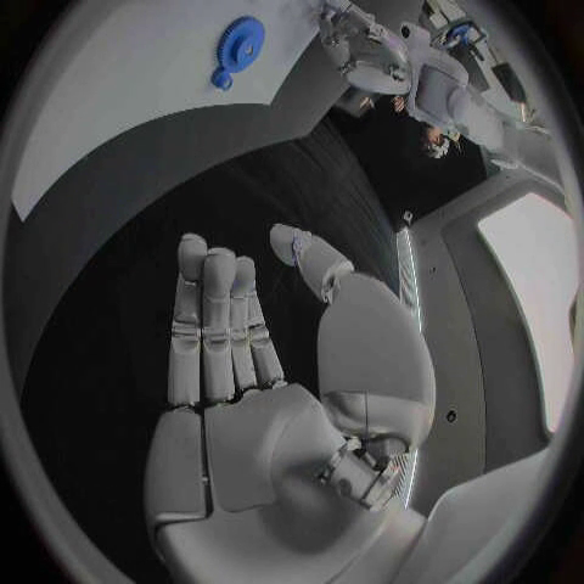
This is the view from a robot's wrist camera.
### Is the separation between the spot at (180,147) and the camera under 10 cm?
no

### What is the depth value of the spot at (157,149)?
~14.7 cm

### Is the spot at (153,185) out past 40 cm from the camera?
no

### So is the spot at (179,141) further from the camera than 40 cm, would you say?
no

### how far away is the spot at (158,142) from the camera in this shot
~14.1 cm

